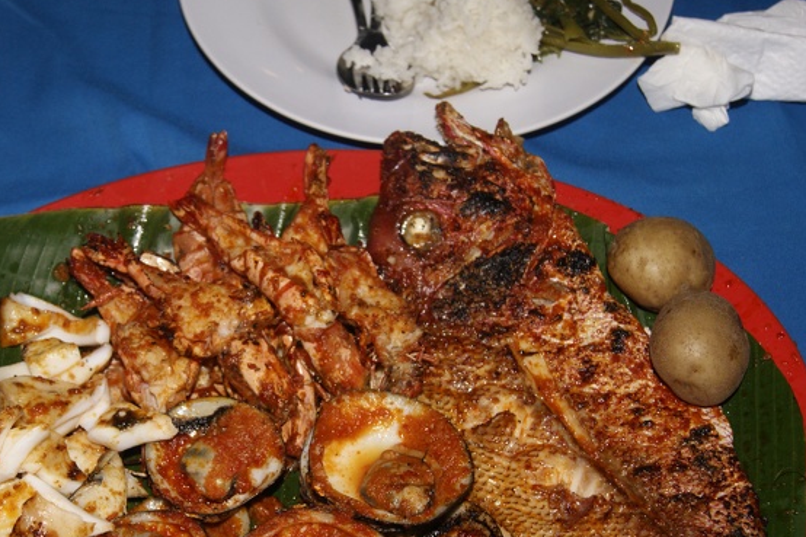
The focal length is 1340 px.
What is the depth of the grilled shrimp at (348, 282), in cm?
60.2
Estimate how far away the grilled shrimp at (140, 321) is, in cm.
59.1
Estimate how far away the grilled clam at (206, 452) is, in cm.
55.5
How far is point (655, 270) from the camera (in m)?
0.587
